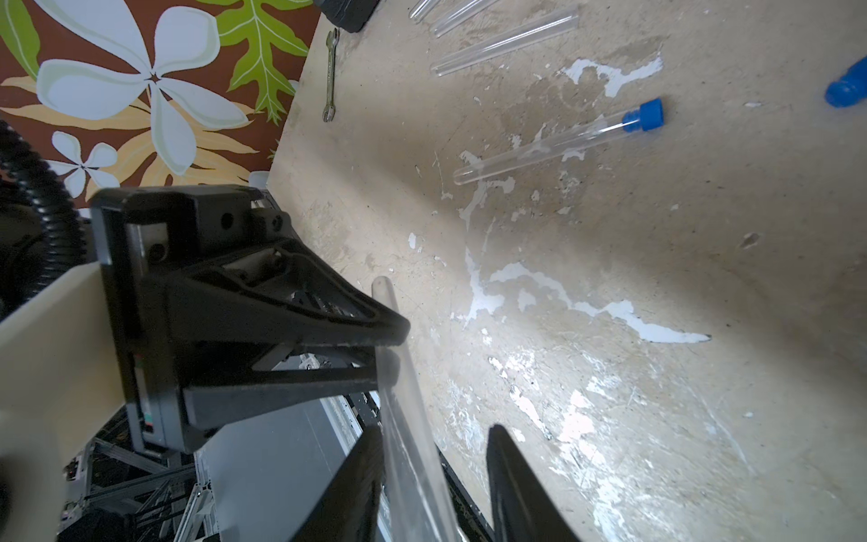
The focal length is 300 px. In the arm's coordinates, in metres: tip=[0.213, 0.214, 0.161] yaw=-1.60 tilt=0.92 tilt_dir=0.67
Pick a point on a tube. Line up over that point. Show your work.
Tube: at (609, 128)
Going straight down, the gripper lands at: (577, 385)
Offset right in the image ≈ 0.037 m
Offset up in the image ≈ 0.163 m
Image right, in the arm's axes = (cos(yaw), sin(yaw)) = (cos(-1.60), sin(-1.60)) = (-0.029, -1.000)
Image up, in the arm's axes = (-sin(yaw), cos(yaw)) = (1.000, -0.029)
Move = offset right * image right + offset up * image up = 0.037 * (-0.029, -1.000) + 0.163 * (1.000, -0.029) = (0.162, -0.042) m
New position = tip + move = (0.213, 0.214) + (0.162, -0.042) = (0.375, 0.172) m
Distance to move = sqrt(0.162^2 + (-0.042)^2) = 0.167 m
Lined up already (within 0.02 m)? 0.167 >= 0.02, so no
